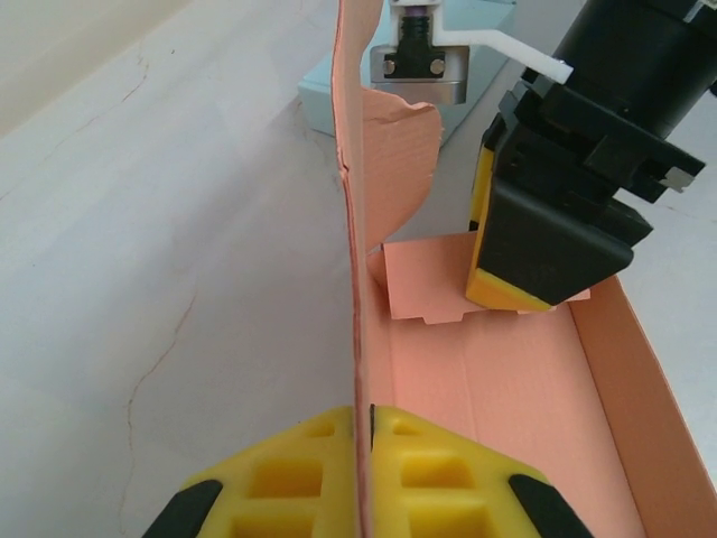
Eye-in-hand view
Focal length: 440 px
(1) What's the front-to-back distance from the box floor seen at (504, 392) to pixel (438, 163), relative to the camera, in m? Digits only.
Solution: 0.094
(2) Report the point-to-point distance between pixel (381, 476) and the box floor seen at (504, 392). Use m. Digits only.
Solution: 0.169
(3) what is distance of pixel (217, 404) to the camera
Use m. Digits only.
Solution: 0.231
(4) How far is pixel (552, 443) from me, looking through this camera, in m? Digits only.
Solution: 0.200
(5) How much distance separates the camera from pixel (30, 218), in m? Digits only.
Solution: 0.328
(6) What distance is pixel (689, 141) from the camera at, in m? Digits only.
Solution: 0.292
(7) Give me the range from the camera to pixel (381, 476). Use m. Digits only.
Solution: 0.064
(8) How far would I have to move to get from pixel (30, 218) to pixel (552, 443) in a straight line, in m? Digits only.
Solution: 0.379
